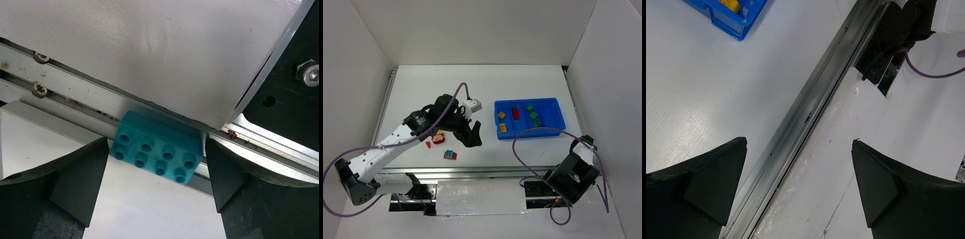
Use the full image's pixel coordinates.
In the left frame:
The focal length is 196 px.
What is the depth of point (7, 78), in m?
0.16
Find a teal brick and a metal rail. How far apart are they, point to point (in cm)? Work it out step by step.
Teal brick: at (157, 154), depth ≈ 13.5 cm
Metal rail: at (74, 95), depth ≈ 15.1 cm
Gap in the image plane ≈ 7.7 cm
Depth gap = 15.1 - 13.5 = 1.6 cm
Total distance = √(gap in the image plane² + depth gap²) = √(7.7² + 1.6²) = 7.9 cm
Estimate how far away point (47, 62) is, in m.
0.14
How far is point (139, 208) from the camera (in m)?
0.18
